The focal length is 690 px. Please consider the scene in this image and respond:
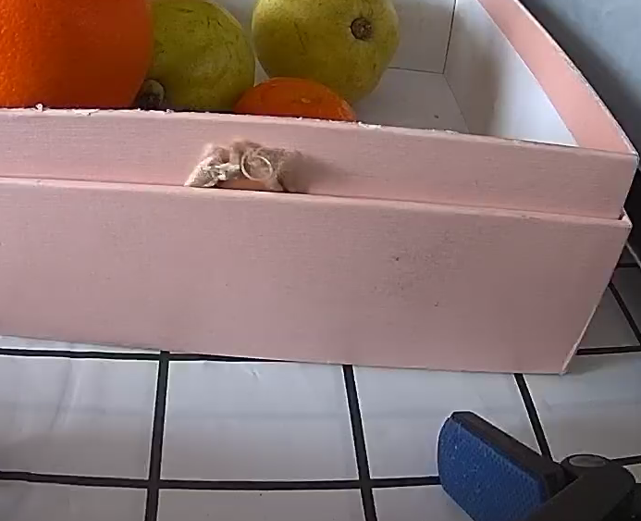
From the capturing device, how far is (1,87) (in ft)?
0.49

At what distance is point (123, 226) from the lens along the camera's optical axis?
5.83 inches

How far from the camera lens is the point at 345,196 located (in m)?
0.15

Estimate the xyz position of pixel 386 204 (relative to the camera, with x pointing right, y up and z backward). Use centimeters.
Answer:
(1.4, 1.2, -14.6)

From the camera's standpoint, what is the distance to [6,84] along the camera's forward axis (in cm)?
14.9

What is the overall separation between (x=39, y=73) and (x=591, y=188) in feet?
0.43

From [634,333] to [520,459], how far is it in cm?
11.7

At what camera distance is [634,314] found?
20.7 centimetres

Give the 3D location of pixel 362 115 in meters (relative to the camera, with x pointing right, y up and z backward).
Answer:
(0.018, 0.061, -0.288)

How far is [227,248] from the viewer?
5.98 inches

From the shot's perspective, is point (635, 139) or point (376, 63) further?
point (376, 63)

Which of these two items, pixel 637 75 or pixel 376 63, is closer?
pixel 637 75

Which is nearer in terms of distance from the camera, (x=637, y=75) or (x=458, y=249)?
(x=458, y=249)

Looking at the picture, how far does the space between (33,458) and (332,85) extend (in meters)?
0.17

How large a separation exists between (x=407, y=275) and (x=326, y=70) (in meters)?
0.12

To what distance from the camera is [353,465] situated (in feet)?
0.51

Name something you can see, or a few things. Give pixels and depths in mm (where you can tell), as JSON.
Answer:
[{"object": "large orange", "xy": [24, 3], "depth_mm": 144}, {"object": "pink box", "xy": [223, 262], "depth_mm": 155}, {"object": "small orange fruit", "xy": [294, 100]}]

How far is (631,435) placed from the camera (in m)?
0.17
